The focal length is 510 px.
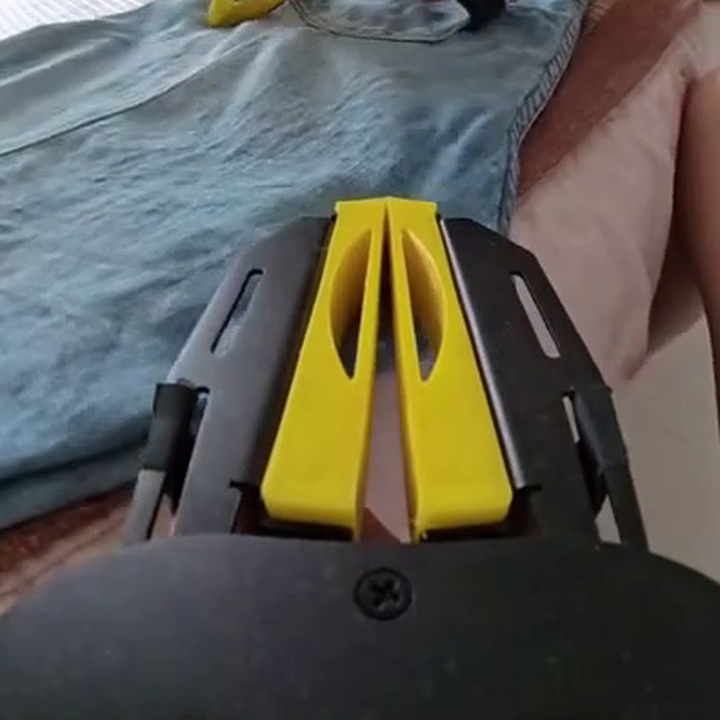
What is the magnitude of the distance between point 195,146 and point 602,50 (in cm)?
47.5

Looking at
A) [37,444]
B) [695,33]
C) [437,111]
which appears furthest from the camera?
[695,33]

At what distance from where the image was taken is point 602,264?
42.1 centimetres

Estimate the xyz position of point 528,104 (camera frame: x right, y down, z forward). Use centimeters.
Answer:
(15.1, -22.0, 40.7)

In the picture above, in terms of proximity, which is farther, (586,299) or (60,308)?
(586,299)

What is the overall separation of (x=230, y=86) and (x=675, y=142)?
51.5 centimetres

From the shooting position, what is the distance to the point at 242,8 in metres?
0.432

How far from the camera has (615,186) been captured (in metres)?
0.431

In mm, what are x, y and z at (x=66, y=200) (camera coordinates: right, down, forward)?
(-208, -100, 321)

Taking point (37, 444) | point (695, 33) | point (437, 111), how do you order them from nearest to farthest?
point (37, 444), point (437, 111), point (695, 33)

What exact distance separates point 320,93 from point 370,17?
0.576 ft

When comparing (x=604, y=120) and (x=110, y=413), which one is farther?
(x=604, y=120)

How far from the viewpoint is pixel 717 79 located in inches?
19.26

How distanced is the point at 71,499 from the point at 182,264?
0.148 meters

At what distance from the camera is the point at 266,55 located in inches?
16.55

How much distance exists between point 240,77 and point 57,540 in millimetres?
393

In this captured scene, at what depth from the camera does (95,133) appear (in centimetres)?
36.3

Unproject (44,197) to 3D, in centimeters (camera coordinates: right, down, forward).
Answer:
(-22.7, -10.2, 32.1)

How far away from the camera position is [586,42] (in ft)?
1.627

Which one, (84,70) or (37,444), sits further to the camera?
(84,70)

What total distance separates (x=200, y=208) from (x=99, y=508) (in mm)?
199

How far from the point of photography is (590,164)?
16.43 inches

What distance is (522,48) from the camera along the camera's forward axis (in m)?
0.440
